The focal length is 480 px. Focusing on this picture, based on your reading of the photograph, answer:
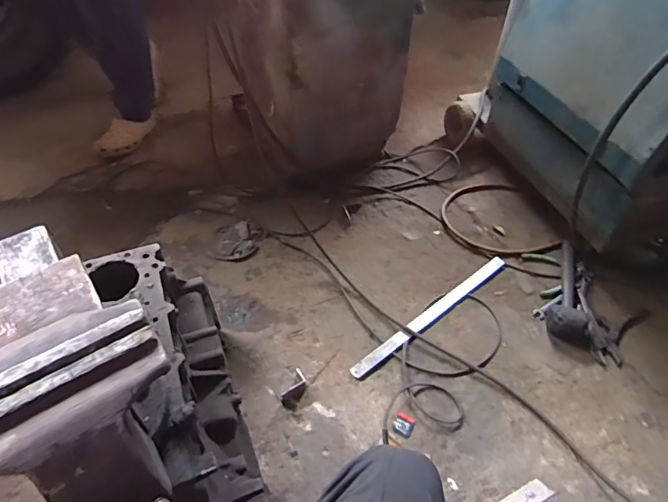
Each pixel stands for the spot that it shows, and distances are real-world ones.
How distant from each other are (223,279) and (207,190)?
1.159 feet

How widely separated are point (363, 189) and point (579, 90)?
2.049 feet

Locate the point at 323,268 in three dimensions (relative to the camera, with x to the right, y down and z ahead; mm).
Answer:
(-27, 45, 1264)

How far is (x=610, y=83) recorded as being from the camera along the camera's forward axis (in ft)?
3.426

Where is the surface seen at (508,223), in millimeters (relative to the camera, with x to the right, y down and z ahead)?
(510, -81, 1396)

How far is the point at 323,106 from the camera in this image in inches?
50.42

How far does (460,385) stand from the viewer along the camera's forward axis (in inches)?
41.66

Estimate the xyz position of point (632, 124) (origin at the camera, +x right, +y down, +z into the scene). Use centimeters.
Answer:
(62.6, -26.5, 100.5)

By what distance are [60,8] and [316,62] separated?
74.7cm

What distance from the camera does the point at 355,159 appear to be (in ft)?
4.734

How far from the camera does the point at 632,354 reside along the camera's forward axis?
3.635 feet

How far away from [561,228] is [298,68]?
33.26 inches

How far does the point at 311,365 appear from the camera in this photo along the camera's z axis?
1.090m

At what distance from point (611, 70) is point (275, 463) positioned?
1093 millimetres

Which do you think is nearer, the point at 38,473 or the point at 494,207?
the point at 38,473

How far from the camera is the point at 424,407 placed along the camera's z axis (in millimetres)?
1016

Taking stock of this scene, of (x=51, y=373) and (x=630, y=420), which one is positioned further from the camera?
(x=630, y=420)

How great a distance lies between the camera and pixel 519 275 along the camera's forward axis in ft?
4.147

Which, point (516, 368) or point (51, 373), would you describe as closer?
point (51, 373)

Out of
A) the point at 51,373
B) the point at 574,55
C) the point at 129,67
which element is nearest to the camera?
the point at 51,373

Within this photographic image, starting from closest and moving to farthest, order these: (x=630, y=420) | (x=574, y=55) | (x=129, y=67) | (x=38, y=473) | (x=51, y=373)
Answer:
(x=38, y=473), (x=51, y=373), (x=630, y=420), (x=574, y=55), (x=129, y=67)

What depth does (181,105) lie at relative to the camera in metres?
1.963

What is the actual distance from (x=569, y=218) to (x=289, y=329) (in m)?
0.797
